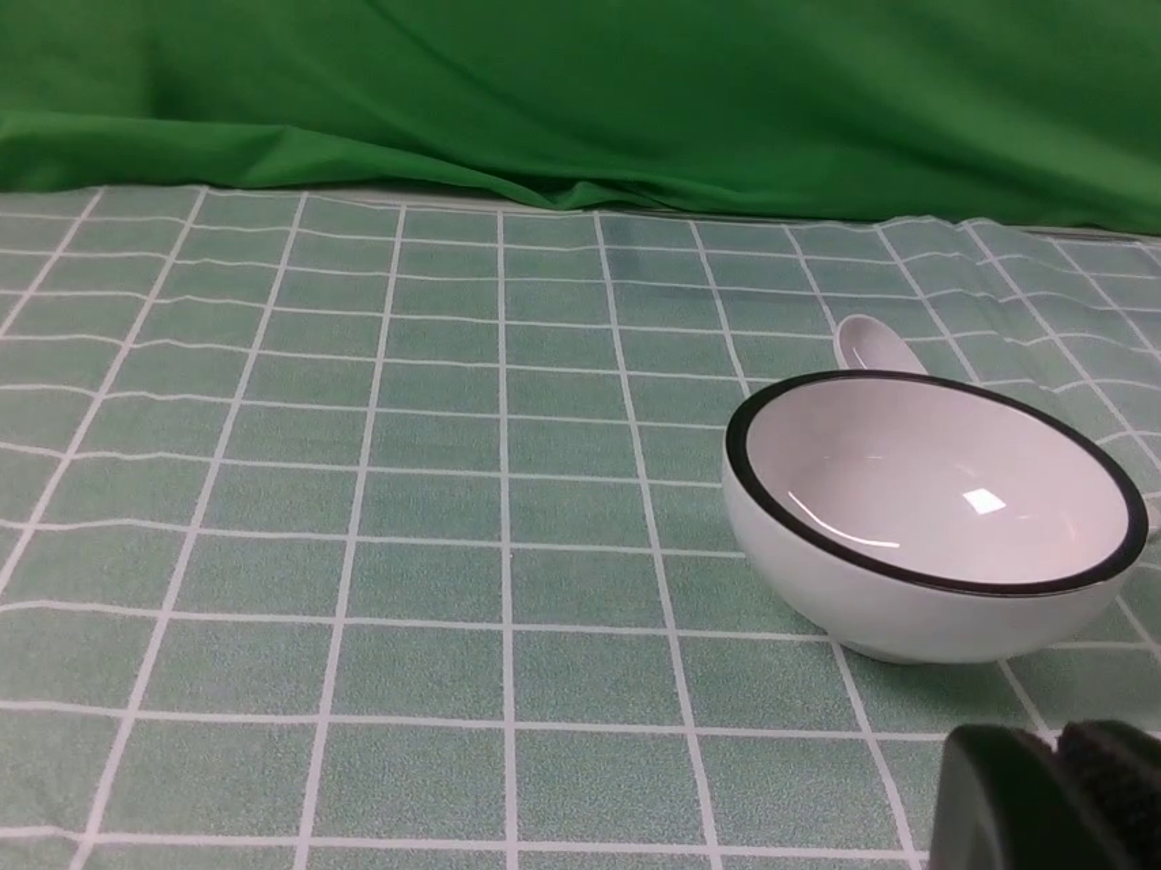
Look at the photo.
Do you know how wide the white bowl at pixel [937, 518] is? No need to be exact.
11 cm.
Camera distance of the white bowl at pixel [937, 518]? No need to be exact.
37 cm.
